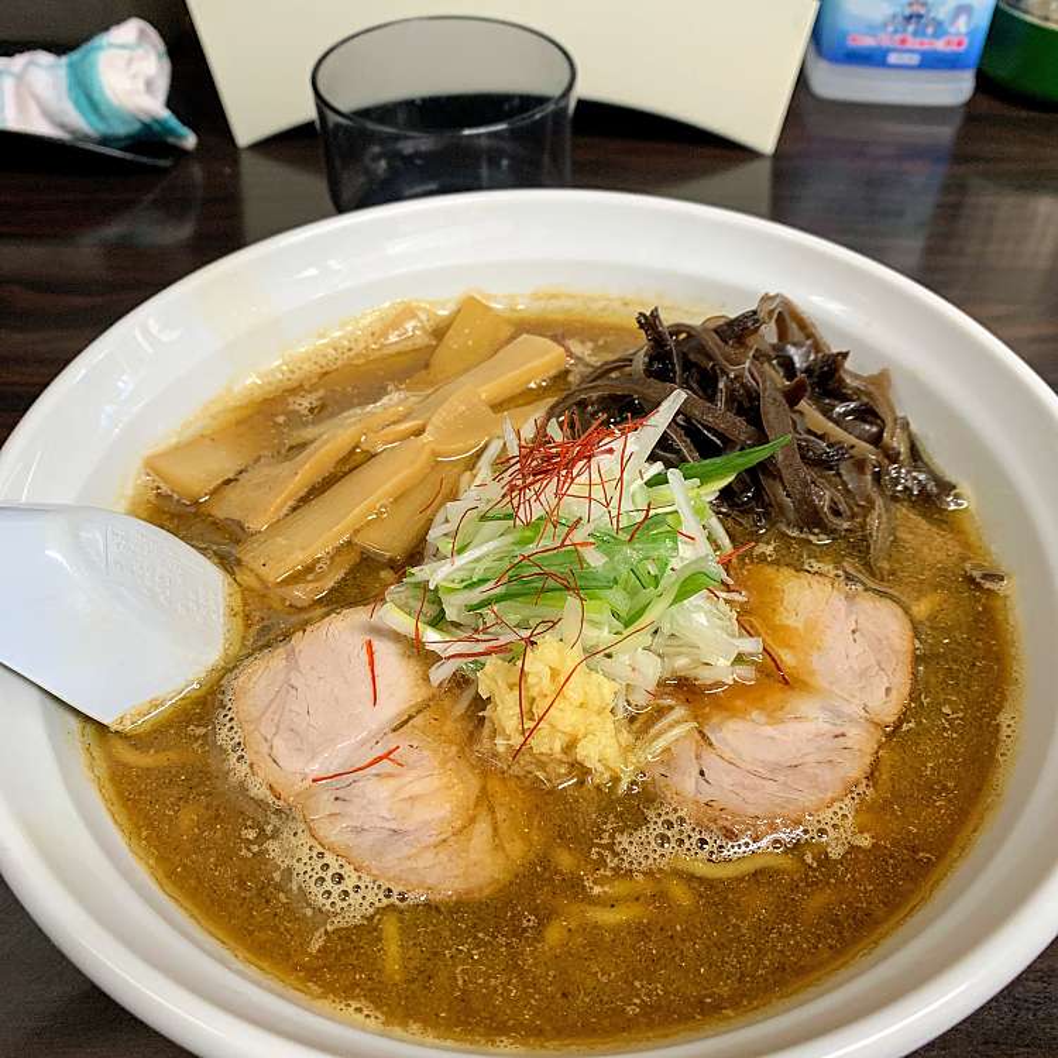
How far does the red chili thread @ (x=363, y=766) extend at its longest? 20 millimetres
Next: overall length of the glass rim @ (x=461, y=130). 74 millimetres
Please tell me the depth of the red chili thread @ (x=363, y=766) as seen from the camera. 333 millimetres
How far does the camera sit from the glass tumbler? 467 millimetres
The glass rim @ (x=461, y=130) or the sliced pork chashu @ (x=378, y=759): which one is nearer the camera? the sliced pork chashu
Along the viewing direction, how far away is the shredded black fungus? 375 millimetres
